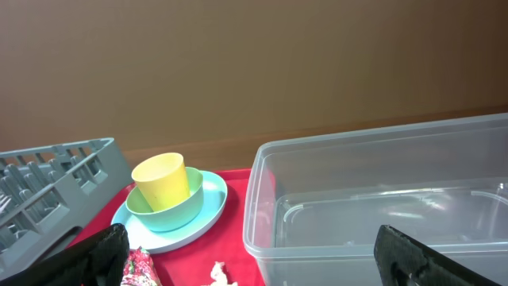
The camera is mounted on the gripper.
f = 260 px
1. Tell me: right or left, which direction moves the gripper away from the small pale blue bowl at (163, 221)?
right
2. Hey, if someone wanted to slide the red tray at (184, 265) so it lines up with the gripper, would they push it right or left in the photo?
right
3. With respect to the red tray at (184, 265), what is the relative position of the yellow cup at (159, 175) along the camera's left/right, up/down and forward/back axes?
43mm to the left, 107mm up, 38mm forward
